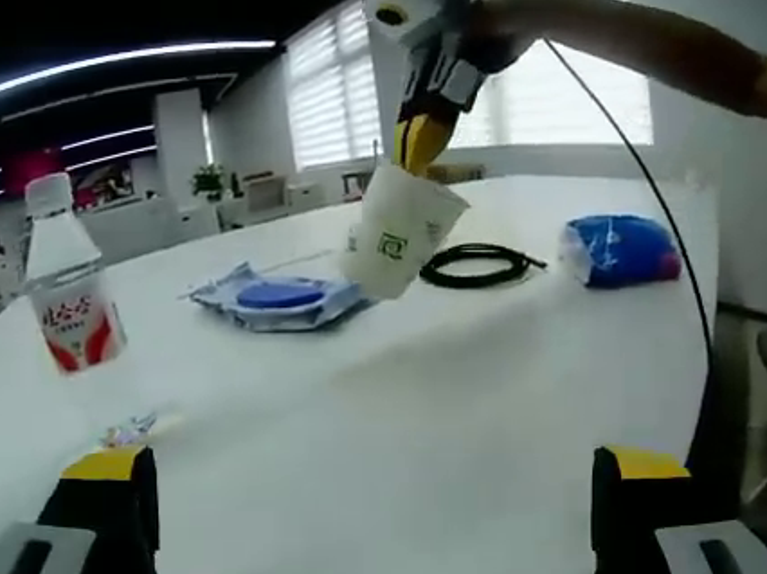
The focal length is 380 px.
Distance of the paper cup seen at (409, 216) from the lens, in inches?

9.0 in

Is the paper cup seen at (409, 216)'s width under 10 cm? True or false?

true

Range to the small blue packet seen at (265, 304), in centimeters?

38.1 cm

